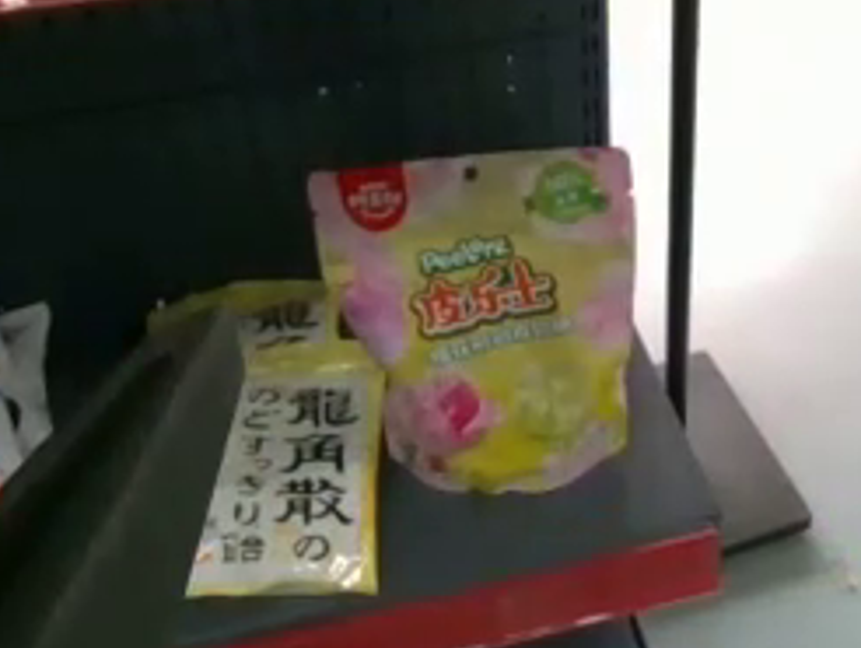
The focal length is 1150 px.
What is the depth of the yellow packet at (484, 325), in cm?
64.4
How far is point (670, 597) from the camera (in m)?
0.71
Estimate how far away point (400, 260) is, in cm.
62.2
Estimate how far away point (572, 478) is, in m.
0.72
